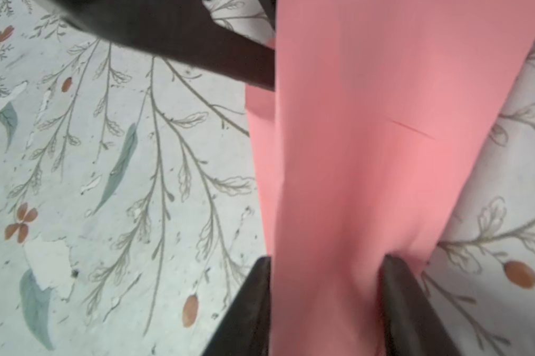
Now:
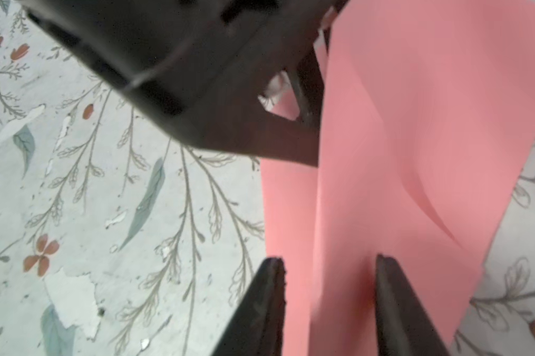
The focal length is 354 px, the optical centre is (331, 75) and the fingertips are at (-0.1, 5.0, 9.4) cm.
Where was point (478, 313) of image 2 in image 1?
[449, 256]
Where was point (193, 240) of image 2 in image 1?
[163, 201]
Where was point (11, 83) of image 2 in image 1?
out of view
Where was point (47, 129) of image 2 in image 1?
[29, 104]
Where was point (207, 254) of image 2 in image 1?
[176, 212]
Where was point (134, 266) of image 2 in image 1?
[107, 228]
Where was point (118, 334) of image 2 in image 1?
[90, 294]
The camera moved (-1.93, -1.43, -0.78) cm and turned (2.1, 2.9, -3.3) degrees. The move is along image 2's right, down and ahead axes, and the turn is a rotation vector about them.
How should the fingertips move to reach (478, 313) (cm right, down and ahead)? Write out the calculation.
In image 1: (449, 256)
Lens distortion: small
Corrected for the turn = (449, 256) rotated by (-2.1, -2.9, 3.3) degrees = (421, 276)
Parallax in x = 421 - 478 = -57 px
Pixels from centre = 421 - 331 = 90 px
Depth = (focal length * move right - pixels from centre * move ahead) / parallax = (354 * (-1.93) - 90 * (-0.78)) / (-57) = (-683.22 - (-70.2)) / (-57) = -613.02 / (-57) = 10.8 cm
Right of the camera ~ 4.5 cm
Down from the camera ~ 6.8 cm
Offset = (right, down, depth) - fingertips = (4.5, 6.8, 10.8) - (-0.1, 5.0, 9.4) = (4.6, 1.8, 1.4) cm
Would closing now pinch that exact spot? no
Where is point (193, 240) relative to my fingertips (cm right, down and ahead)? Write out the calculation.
In image 1: (163, 201)
Lens distortion: small
Corrected for the turn = (163, 201) rotated by (-2.1, -2.9, 3.3) degrees = (130, 209)
Parallax in x = 130 - 193 = -63 px
Pixels from centre = 130 - 331 = -201 px
Depth = (focal length * move right - pixels from centre * move ahead) / parallax = (354 * (-1.93) - (-201) * (-0.78)) / (-63) = (-683.22 - 156.78) / (-63) = -840 / (-63) = 13.3 cm
Right of the camera ~ -5.2 cm
Down from the camera ~ 5.8 cm
Offset = (right, down, depth) - fingertips = (-5.2, 5.8, 13.3) - (-0.1, 5.0, 9.4) = (-5.1, 0.8, 3.9) cm
Would closing now pinch that exact spot? no
